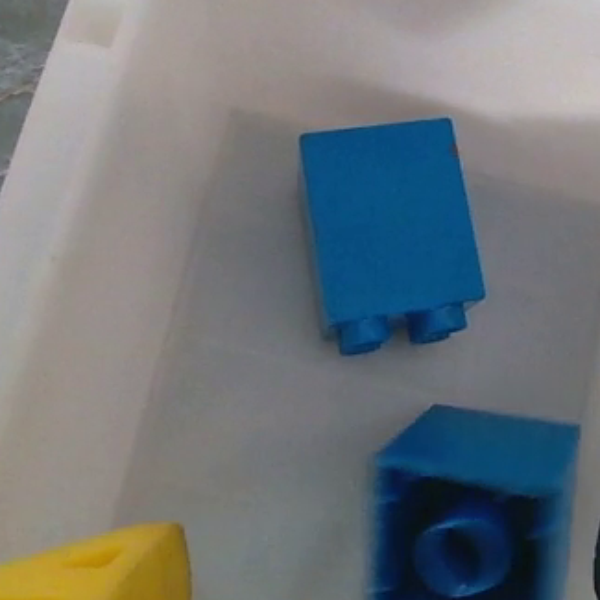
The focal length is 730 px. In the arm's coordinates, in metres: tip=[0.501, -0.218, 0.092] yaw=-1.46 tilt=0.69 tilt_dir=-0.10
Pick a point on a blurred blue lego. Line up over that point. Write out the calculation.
Blurred blue lego: at (464, 532)
Going straight down, the gripper lands at: (336, 510)
Error right in the picture ≈ 0.017 m
Error up in the picture ≈ 0.000 m
Picture right, in the arm's axes = (cos(yaw), sin(yaw)) = (cos(-1.46), sin(-1.46)) = (0.111, -0.994)
Picture up, in the arm's axes = (-sin(yaw), cos(yaw)) = (0.994, 0.111)
Move = error right × picture right + error up × picture up = 0.017 × (0.111, -0.994) + 0.000 × (0.994, 0.111) = (0.002, -0.017) m
New position = tip + move = (0.501, -0.218) + (0.002, -0.017) = (0.503, -0.235) m
Distance to move = √(0.002² + (-0.017)²) = 0.017 m
Lined up to begin with (within 0.02 m)? 0.017 < 0.02, so yes
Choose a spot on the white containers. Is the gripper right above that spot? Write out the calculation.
White containers: at (144, 65)
Going straight down, the gripper lands at: (336, 510)
Error right in the picture ≈ -0.034 m
Error up in the picture ≈ 0.067 m
Picture right, in the arm's axes = (cos(yaw), sin(yaw)) = (cos(-1.46), sin(-1.46)) = (0.111, -0.994)
Picture up, in the arm's axes = (-sin(yaw), cos(yaw)) = (0.994, 0.111)
Move = error right × picture right + error up × picture up = -0.034 × (0.111, -0.994) + 0.067 × (0.994, 0.111) = (0.063, 0.041) m
New position = tip + move = (0.501, -0.218) + (0.063, 0.041) = (0.564, -0.177) m
Distance to move = √(0.063² + 0.041²) = 0.075 m
Lined up (within 0.02 m)? 0.075 ≥ 0.02, so no
